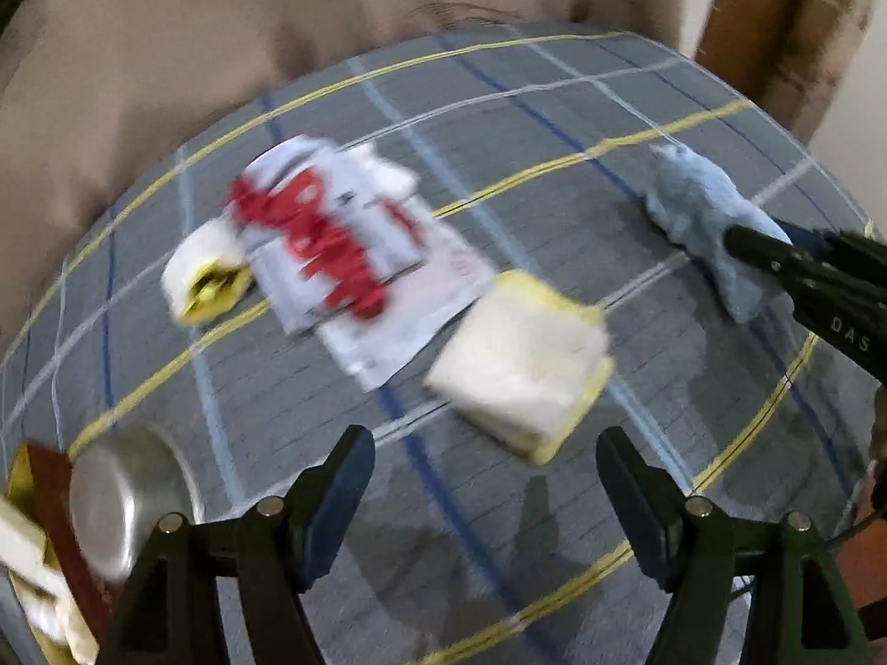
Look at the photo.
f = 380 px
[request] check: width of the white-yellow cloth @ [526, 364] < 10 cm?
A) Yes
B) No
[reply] A) Yes
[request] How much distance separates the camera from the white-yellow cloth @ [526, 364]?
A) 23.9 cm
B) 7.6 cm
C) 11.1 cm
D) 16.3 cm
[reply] D) 16.3 cm
